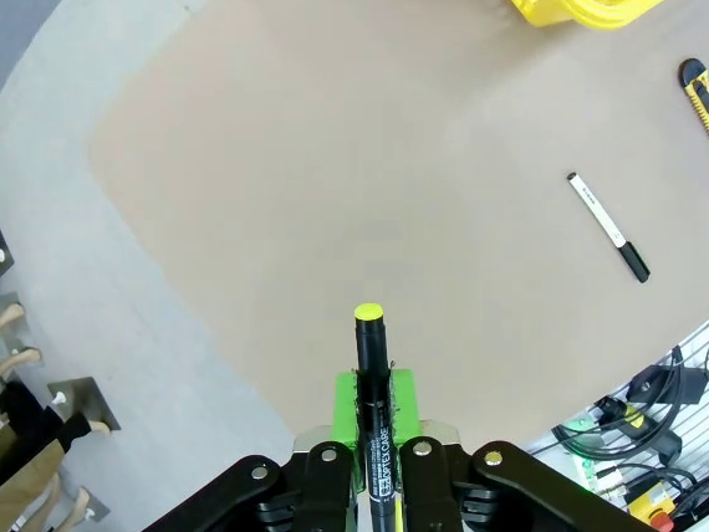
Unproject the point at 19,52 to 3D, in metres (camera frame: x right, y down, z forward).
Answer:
(-1.398, -0.898, 1.354)

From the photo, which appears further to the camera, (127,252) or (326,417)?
(127,252)

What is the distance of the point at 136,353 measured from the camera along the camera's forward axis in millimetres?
1617

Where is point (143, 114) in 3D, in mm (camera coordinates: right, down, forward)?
(-230, -166, 437)

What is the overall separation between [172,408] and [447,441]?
180.5cm

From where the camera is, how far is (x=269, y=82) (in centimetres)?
40.8

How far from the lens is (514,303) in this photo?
17.00 inches

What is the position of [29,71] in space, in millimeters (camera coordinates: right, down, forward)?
(-1318, -795, 1366)

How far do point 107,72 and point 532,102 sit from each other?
4.924 ft

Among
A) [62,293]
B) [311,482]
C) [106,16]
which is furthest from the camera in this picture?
[62,293]

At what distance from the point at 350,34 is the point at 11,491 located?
6.576 ft

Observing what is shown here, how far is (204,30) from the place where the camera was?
400 millimetres

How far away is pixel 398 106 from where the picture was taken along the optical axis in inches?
15.60

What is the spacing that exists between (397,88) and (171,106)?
237 millimetres

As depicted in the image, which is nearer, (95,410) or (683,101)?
(683,101)

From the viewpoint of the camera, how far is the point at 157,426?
1.72 meters

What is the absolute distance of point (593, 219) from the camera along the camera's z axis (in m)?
0.39

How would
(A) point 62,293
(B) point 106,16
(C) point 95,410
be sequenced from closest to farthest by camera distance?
(B) point 106,16 < (A) point 62,293 < (C) point 95,410

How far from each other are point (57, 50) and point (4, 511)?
1.86m

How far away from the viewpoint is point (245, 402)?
1588 millimetres

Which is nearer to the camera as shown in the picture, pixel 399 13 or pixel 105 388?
pixel 399 13

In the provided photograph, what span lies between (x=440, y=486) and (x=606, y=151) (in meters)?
0.39

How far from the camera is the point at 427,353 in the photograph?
1.514 ft
